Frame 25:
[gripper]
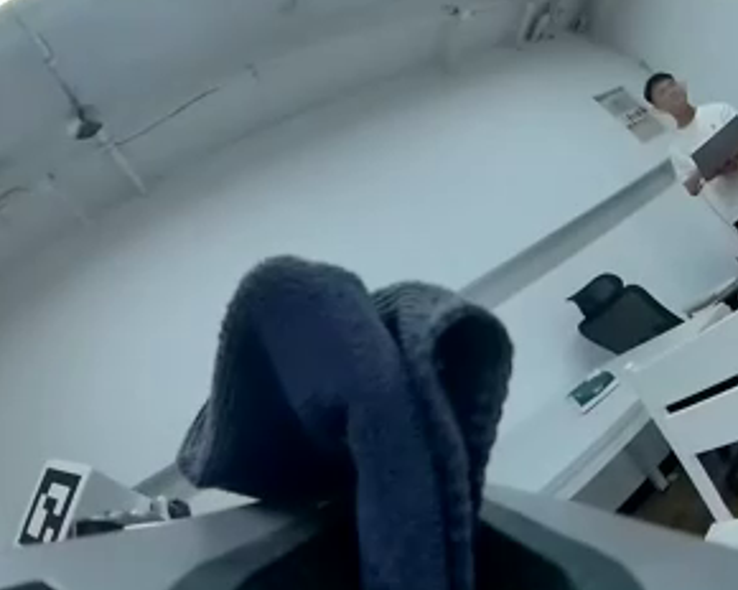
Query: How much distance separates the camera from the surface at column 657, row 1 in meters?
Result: 2.14
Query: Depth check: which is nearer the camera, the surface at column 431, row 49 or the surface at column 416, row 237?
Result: surface at column 416, row 237
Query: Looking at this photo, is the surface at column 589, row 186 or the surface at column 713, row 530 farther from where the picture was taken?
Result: surface at column 589, row 186
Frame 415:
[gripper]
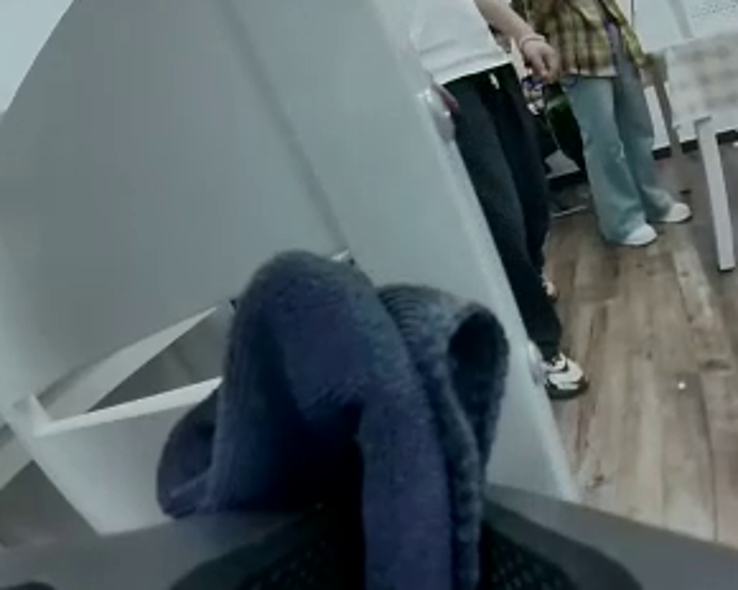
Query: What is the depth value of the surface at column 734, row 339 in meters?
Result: 0.73
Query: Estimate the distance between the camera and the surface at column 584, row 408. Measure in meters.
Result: 0.84
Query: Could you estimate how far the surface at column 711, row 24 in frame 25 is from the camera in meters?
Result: 1.86
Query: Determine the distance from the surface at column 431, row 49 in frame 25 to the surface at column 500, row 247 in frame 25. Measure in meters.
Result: 1.62
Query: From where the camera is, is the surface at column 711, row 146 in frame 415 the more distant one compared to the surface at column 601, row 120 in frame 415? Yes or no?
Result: no
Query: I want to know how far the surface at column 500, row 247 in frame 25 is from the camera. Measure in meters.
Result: 1.96
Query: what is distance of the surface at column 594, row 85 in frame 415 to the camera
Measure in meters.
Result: 1.22
